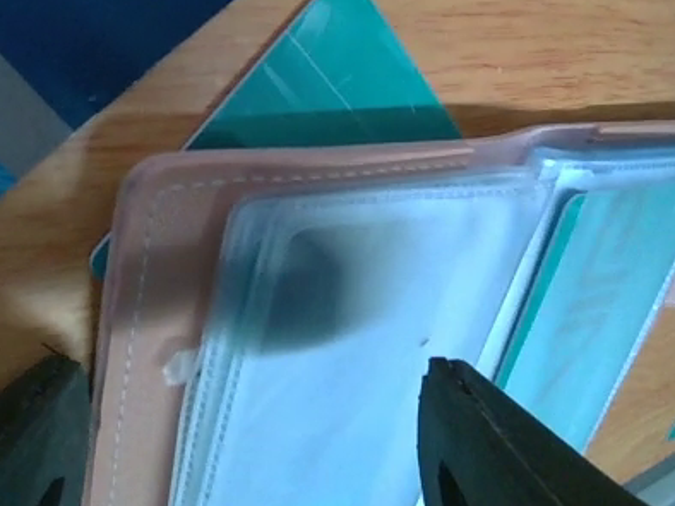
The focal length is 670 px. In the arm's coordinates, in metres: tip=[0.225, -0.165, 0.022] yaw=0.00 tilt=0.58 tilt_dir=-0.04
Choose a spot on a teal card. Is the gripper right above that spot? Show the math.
Teal card: pixel (334, 81)
Going straight down, the gripper lands at: (212, 347)
Error right in the image ~ 0.022 m
Error up in the image ~ 0.039 m
Image right, in the arm's axes = (cos(yaw), sin(yaw)) = (cos(0.00), sin(0.00)) = (1.000, 0.000)
Image up, in the arm's axes = (-sin(yaw), cos(yaw)) = (0.000, 1.000)
Move = error right * image right + error up * image up = 0.022 * (1.000, 0.000) + 0.039 * (0.000, 1.000) = (0.022, 0.039) m
Goal = tip + move = (0.225, -0.165) + (0.022, 0.039) = (0.247, -0.126) m
Length of the move = sqrt(0.022**2 + 0.039**2) = 0.045 m
Lined up (within 0.02 m)? 0.045 >= 0.02, so no
